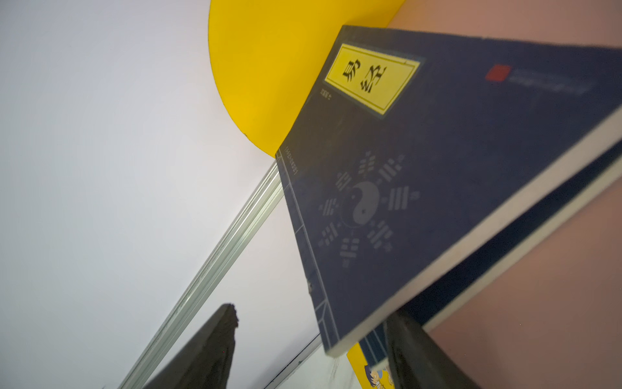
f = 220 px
What's the depth of the point at (140,123) in this frame?
roughly 24.8 cm
How much more remote from the camera is the point at (185,217) than the point at (81,76)?
roughly 10.6 cm
closer to camera: the point at (171,373) or the point at (231,126)?
the point at (171,373)
